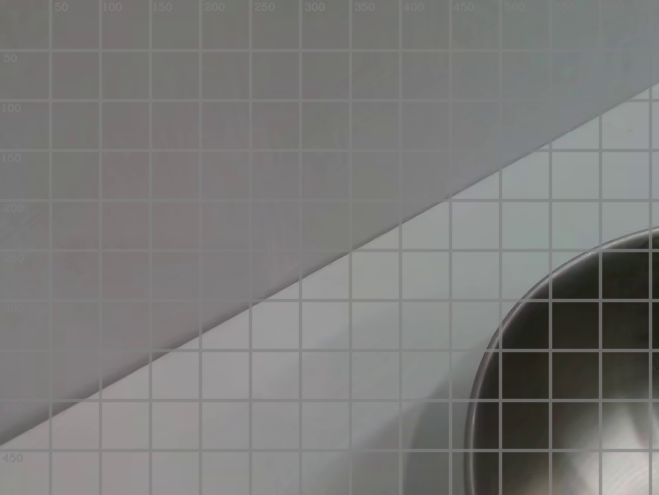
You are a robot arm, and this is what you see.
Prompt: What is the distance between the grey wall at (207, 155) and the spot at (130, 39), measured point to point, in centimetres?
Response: 6.9 cm

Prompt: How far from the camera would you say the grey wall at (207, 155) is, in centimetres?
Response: 30.4 cm

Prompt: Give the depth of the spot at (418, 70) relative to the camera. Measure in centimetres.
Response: 34.8 cm

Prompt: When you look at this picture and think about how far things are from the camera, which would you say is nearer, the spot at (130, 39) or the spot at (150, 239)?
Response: The spot at (130, 39)

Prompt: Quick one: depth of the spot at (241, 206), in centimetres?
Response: 33.6 cm

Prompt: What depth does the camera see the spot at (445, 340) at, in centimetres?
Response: 35.2 cm

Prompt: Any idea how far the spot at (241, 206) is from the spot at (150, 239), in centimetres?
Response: 5.1 cm

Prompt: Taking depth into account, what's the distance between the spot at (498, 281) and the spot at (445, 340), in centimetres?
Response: 5.3 cm

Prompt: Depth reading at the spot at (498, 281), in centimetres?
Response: 37.5 cm

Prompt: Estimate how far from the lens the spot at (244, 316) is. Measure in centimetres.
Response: 39.0 cm

